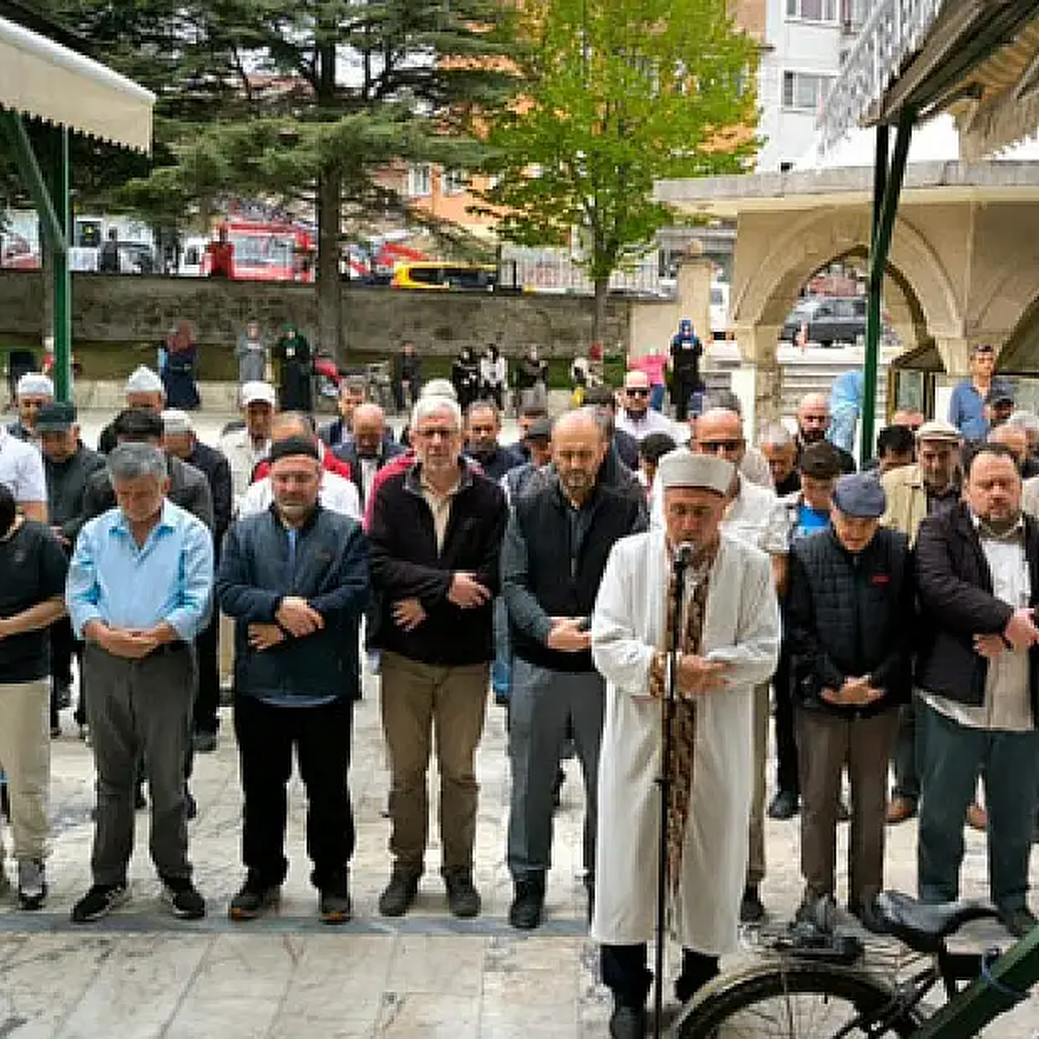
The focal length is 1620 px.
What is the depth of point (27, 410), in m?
9.250
